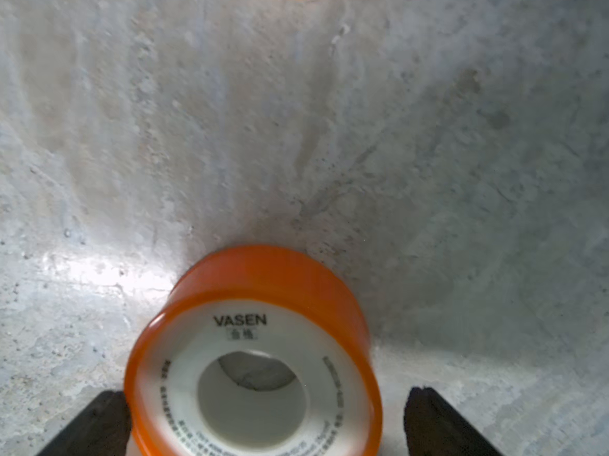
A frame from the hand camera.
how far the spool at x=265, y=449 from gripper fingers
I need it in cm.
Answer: 1.3
